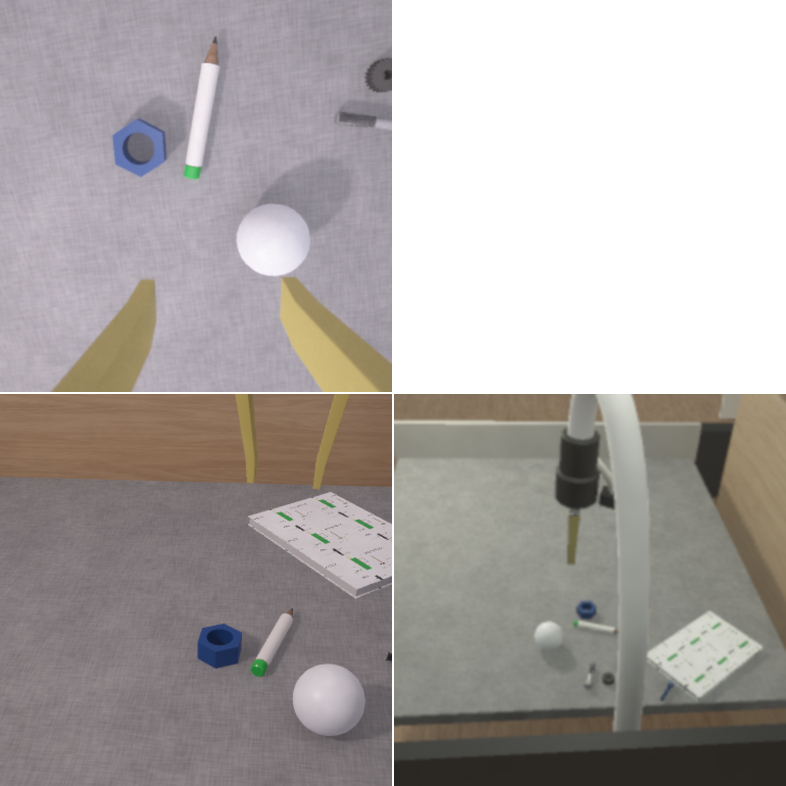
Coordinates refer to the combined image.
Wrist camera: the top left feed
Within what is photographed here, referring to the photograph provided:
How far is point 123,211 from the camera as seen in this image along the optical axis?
0.32 metres

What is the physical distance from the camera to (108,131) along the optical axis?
0.31 meters

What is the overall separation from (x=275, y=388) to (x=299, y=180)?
0.21 metres

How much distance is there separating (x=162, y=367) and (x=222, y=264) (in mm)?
123

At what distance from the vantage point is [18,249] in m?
0.33

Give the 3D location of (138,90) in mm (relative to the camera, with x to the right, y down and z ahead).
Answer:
(-46, -83, 299)

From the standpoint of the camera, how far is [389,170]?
310 millimetres

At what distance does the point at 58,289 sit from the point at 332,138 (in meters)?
0.27

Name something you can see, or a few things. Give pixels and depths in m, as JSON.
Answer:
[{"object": "bolt", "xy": [377, 122], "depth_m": 0.289}, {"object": "nut", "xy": [125, 153], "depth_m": 0.295}, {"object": "marker", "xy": [202, 113], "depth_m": 0.289}, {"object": "gear", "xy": [390, 75], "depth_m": 0.285}, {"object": "ball", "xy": [273, 240], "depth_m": 0.268}]

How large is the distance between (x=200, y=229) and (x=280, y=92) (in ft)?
0.42

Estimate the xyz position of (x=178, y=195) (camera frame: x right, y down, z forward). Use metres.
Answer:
(-0.015, 0.000, 0.318)

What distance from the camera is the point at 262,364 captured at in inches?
13.93

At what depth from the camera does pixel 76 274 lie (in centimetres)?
33.6

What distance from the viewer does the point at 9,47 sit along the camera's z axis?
11.58 inches

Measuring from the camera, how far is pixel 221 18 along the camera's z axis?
0.941 ft
